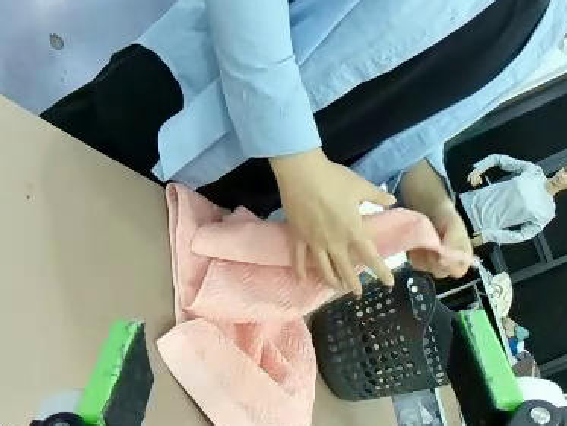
Query: Estimate how far the spot at pixel (20, 128) lies from the spot at pixel (560, 162) in the physical scene.
(A) 5395 mm
(B) 3243 mm
(C) 8975 mm
Result: A
Query: Which is more close to camera, the spot at pixel (333, 267) or the spot at pixel (79, 41)?
(A) the spot at pixel (333, 267)
(B) the spot at pixel (79, 41)
Result: A
Query: Which is nearer to the camera, would you say: the spot at pixel (195, 250) or the spot at pixel (234, 35)?
(A) the spot at pixel (195, 250)
(B) the spot at pixel (234, 35)
Result: B
